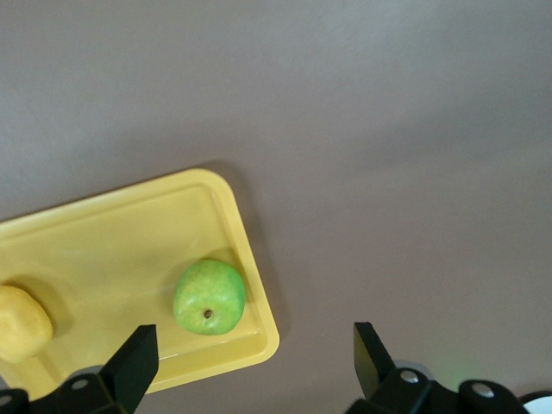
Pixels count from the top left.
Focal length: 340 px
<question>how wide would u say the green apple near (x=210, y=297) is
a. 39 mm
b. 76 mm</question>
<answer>b</answer>
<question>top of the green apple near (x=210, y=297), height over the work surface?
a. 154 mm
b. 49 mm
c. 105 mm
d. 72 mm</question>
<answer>d</answer>
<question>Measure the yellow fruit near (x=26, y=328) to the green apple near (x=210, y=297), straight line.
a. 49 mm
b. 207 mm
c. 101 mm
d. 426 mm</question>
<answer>b</answer>
